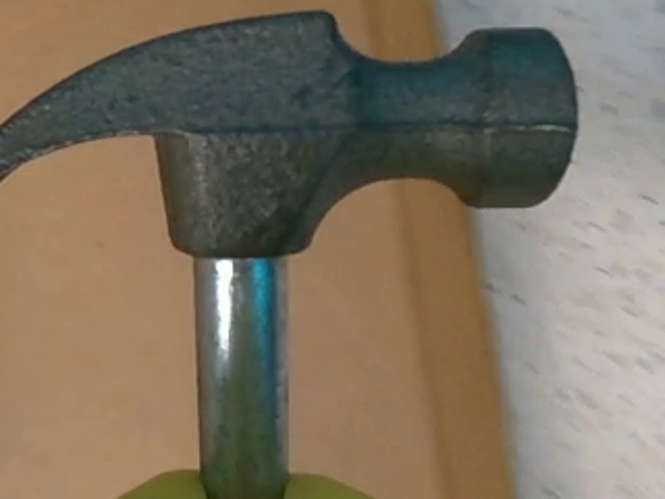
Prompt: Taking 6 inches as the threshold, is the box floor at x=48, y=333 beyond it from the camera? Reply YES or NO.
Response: YES

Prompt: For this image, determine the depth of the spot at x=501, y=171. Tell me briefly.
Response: Roughly 3.2 inches from the viewpoint.

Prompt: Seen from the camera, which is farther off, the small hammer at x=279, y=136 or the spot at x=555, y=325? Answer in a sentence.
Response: The spot at x=555, y=325 is farther.

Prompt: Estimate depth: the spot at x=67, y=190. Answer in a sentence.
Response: Its depth is about 9.8 inches.

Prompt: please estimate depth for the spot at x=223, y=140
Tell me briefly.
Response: Somewhere near 3.1 inches.

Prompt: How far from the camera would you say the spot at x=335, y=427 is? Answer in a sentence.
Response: The camera is 9.4 inches from the spot at x=335, y=427.

